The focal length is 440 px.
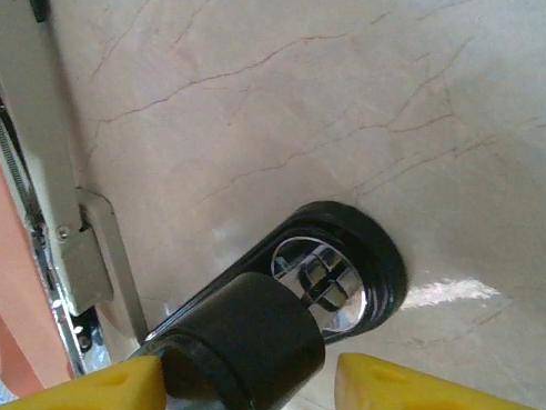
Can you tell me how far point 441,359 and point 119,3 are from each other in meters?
0.137

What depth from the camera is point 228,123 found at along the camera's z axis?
0.409 feet

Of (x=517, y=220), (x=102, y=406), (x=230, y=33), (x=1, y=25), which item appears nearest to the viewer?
(x=102, y=406)

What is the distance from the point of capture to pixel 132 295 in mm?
204

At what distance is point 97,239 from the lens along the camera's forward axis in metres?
0.189

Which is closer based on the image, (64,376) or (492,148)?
(492,148)

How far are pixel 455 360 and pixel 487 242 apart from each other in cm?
3.5

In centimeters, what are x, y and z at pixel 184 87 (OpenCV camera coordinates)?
(-2.6, -3.5, 12.9)

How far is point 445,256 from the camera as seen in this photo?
0.332 feet

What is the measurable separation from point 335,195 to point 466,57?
0.143 ft

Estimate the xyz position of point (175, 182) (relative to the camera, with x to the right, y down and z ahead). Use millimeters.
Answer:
(-34, -8, 151)

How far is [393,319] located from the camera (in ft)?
0.387

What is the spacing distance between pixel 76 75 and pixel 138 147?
1.52 inches

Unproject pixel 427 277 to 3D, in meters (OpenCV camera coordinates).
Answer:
(0.037, 0.017, 0.106)

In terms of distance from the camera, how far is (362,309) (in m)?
0.111

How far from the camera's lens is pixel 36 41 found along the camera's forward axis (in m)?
0.150

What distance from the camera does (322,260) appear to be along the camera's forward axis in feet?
0.359

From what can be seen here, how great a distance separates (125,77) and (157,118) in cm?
1.8

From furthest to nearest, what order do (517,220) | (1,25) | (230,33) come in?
(1,25)
(230,33)
(517,220)

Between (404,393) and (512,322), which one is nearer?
(404,393)

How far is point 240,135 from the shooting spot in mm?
124

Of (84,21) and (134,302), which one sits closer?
(84,21)

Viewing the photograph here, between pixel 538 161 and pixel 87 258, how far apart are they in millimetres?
170
